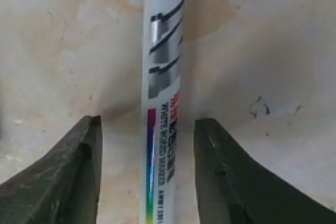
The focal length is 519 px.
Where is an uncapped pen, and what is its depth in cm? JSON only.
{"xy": [163, 20], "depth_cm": 12.7}
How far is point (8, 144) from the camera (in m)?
0.162
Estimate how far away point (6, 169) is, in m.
0.168
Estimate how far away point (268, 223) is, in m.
0.073
